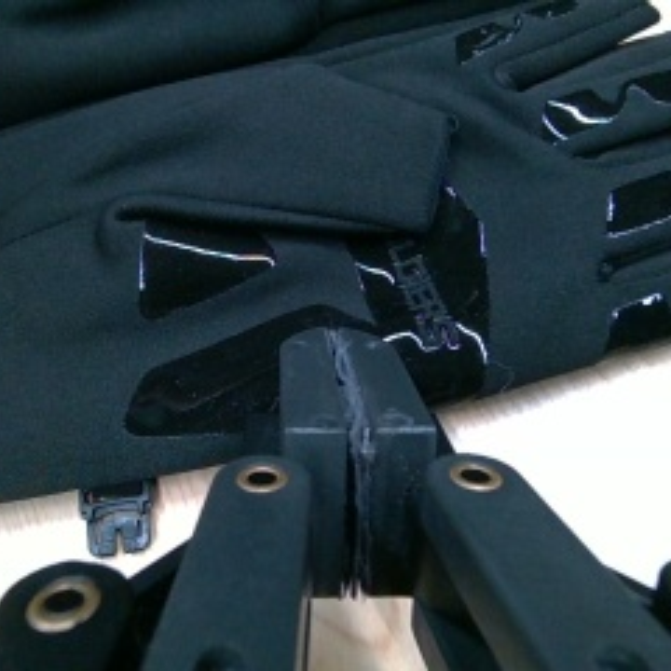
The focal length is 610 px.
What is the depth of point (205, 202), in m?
0.132
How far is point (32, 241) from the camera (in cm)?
13.2
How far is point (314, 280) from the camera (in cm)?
12.9
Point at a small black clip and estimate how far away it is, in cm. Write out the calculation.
Position in the image: (113, 510)
Edge pixels: (114, 488), (124, 552)
Apparent size = √((124 − 114)² + (552 − 488)²) = 65 px
Actual size ≈ 1.1 cm
Depth = focal length × actual size ÷ apparent size = 610 × 1.1 ÷ 65 = 10.3 cm
